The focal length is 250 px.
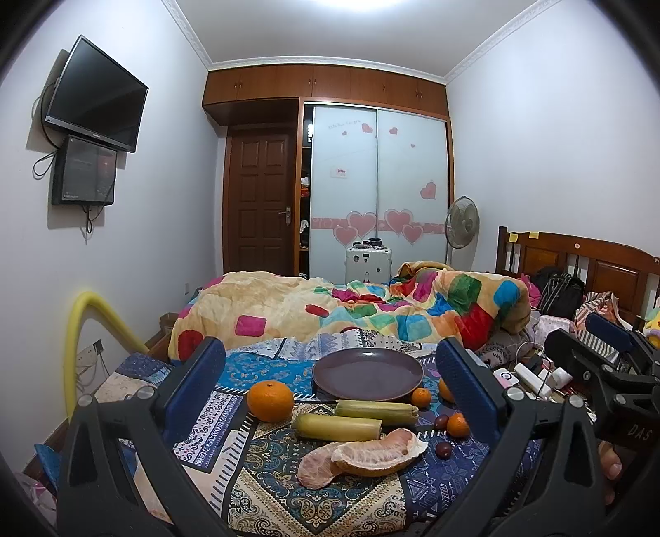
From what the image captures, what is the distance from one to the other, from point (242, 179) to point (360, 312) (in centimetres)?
241.0

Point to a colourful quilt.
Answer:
[351, 310]

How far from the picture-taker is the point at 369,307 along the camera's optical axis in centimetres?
91.0

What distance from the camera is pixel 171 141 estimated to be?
152.8 cm

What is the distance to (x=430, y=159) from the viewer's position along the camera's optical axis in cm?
221.5

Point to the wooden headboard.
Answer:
(578,264)

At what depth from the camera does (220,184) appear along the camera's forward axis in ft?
8.703

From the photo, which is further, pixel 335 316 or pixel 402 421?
pixel 335 316

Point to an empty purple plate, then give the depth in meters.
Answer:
[367,374], 0.424 meters

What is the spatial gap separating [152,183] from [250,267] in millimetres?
1603

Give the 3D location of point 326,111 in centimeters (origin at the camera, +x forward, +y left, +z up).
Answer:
(210.2, 3.9, 147.2)

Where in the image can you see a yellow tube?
[71,344]

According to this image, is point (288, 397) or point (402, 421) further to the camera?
point (288, 397)

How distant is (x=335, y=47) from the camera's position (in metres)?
1.740

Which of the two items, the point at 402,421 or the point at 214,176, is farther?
the point at 214,176

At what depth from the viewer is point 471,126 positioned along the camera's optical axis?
1793 mm

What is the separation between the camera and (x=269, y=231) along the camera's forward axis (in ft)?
9.121

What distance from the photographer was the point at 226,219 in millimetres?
2723

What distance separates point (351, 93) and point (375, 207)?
3.813 feet

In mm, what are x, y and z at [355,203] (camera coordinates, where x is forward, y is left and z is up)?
(2254, -225, 567)

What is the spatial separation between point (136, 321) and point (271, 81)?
2354 millimetres
